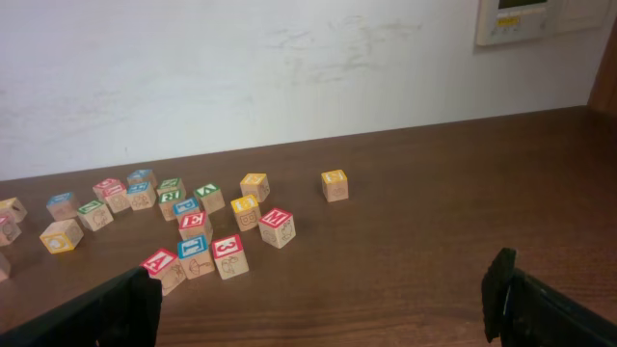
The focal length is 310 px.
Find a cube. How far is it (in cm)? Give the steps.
Location: (63, 234)
Edge pixels: (53, 222), (71, 249)
Span in the image = √((71 - 53)² + (249 - 222)²) = 32 px
True span ≈ 4.5 cm
Depth = focal length · true span / span in the image = 310 · 4.5 / 32 = 43.6 cm
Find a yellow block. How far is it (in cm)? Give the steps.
Location: (243, 203)
Edge pixels: (232, 207), (256, 199)
Span in the image = √((256 - 232)² + (207 - 199)²) = 25 px
True span ≈ 3.1 cm
Depth = focal length · true span / span in the image = 310 · 3.1 / 25 = 38.4 cm
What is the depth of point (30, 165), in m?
0.634
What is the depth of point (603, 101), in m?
0.587
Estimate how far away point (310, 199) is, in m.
0.446
